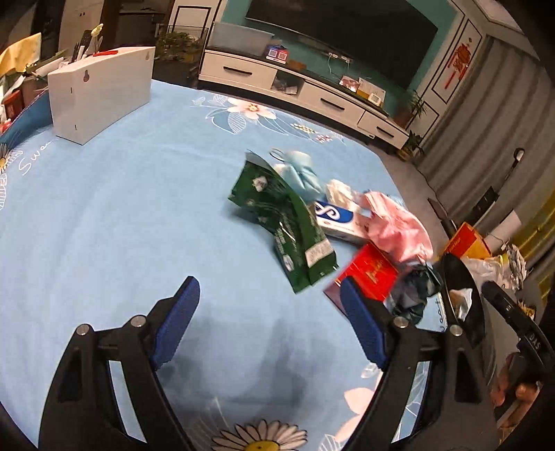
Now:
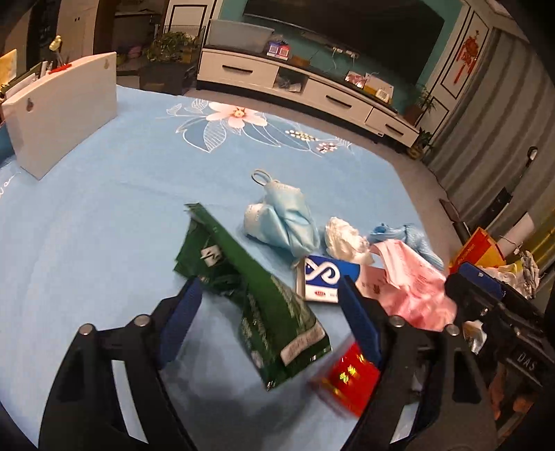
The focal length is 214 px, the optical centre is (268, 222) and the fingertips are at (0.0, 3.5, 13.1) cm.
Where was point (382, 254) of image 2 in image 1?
[368, 198]
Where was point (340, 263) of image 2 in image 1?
[338, 209]
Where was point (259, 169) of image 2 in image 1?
[275, 148]
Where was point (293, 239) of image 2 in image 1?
[307, 185]
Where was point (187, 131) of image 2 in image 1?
[214, 118]
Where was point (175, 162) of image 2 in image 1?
[210, 139]
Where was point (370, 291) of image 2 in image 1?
[362, 229]
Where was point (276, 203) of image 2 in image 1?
[294, 163]
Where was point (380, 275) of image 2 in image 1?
[368, 221]
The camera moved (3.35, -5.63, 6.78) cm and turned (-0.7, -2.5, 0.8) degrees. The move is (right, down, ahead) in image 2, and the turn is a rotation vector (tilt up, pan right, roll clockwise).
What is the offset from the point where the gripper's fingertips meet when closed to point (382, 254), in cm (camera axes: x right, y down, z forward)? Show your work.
Match in image 1: (368, 198)
Lens distortion: too large to triangulate
Depth ≈ 14.0 cm
Right of the camera ≈ 8.4 cm
Down from the camera ≈ 2.3 cm
From the fingertips = (right, down, depth) - fingertips = (8.4, 2.3, 14.0) - (0.0, 3.5, 13.1) = (8.4, -1.2, 0.9) cm
Between the fingers? no
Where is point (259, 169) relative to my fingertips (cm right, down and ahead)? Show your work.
Match in image 1: (275, 148)
Lens distortion: too large to triangulate
Depth ≈ 25.9 cm
Right of the camera ≈ -1.2 cm
Down from the camera ≈ -6.7 cm
From the fingertips = (right, down, depth) - fingertips = (-1.2, -6.7, 25.9) - (0.0, 3.5, 13.1) = (-1.2, -10.2, 12.8) cm
Between the fingers? no
